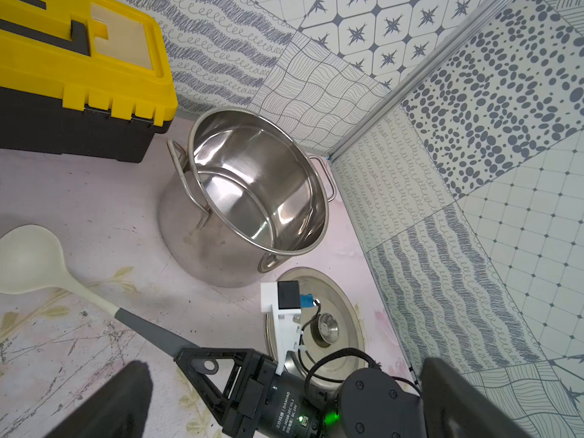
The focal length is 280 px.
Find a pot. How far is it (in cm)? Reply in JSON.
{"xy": [244, 213], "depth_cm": 61.8}
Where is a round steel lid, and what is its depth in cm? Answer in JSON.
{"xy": [317, 285], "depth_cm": 63.7}
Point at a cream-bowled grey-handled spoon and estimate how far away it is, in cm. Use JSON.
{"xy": [25, 262], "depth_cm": 35.0}
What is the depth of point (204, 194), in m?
0.36
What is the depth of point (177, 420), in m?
0.38
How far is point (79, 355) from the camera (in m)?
0.35
